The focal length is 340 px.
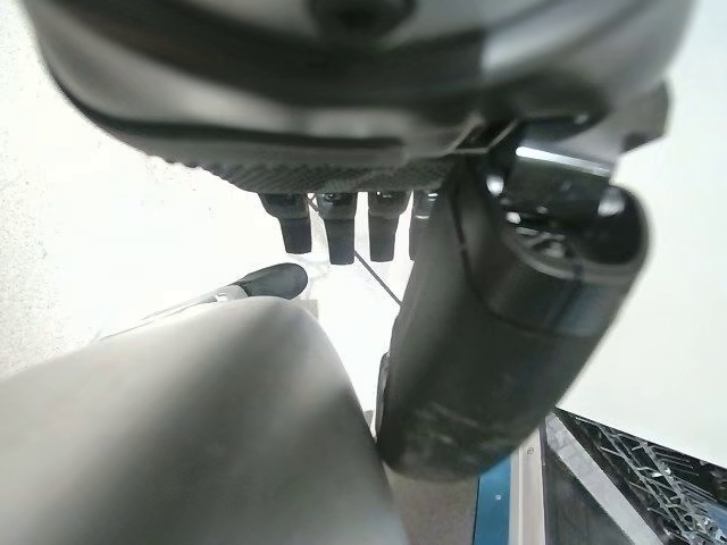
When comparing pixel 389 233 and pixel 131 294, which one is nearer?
pixel 389 233

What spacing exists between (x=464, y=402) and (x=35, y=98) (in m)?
0.777

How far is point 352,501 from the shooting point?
0.071 m

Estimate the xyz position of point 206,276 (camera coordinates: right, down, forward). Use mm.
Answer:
(-305, -22, 613)

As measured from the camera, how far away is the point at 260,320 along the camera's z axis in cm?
10.7

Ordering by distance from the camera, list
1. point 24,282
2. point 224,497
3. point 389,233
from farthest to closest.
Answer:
point 24,282 > point 389,233 > point 224,497

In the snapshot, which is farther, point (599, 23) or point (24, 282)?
point (24, 282)

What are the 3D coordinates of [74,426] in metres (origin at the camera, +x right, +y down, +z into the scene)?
(-0.063, 0.029, 0.072)

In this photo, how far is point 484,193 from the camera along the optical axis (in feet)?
0.164

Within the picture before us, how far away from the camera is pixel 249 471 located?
0.065 metres

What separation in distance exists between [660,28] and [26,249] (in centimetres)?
80.5

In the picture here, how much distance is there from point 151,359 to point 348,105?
81mm

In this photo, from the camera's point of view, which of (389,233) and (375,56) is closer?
(375,56)

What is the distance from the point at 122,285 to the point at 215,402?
0.658m

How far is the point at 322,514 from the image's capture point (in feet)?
0.213

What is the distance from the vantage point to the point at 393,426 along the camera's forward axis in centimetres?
7.8

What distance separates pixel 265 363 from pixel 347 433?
2.7cm

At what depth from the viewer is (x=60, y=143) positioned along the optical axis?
537 mm

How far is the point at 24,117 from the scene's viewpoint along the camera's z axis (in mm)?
523

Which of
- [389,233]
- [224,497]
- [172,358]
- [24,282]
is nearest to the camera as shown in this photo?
[224,497]

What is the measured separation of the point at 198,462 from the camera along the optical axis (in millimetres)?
65

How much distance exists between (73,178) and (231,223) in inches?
9.57

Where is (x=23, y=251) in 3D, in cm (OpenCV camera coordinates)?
(-58.3, -6.2, 56.4)
